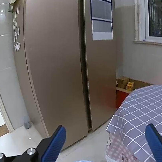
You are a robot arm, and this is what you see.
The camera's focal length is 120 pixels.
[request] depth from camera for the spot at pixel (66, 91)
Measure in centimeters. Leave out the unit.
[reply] 94.7
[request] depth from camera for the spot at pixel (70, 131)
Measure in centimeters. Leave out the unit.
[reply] 104.4
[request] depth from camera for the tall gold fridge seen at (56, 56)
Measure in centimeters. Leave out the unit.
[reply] 83.6
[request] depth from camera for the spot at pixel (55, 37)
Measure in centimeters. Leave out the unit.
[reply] 79.9
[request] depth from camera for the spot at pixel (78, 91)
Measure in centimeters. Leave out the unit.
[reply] 102.4
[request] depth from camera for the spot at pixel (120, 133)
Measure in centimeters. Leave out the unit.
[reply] 34.9
